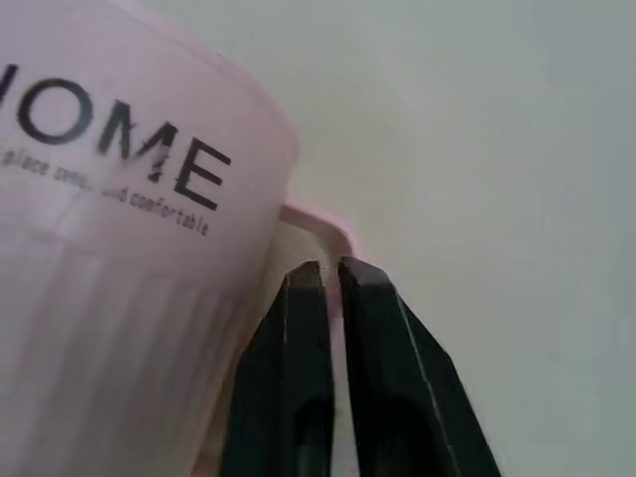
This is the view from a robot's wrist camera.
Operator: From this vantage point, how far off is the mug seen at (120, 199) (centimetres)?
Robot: 6.7 centimetres
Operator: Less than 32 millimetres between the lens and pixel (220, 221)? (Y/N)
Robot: N
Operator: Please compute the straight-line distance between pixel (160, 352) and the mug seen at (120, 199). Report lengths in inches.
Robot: 1.1 inches
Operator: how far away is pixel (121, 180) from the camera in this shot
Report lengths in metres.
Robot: 0.067 metres
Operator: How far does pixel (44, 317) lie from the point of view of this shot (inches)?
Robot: 2.5 inches
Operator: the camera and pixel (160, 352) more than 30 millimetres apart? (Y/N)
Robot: Y
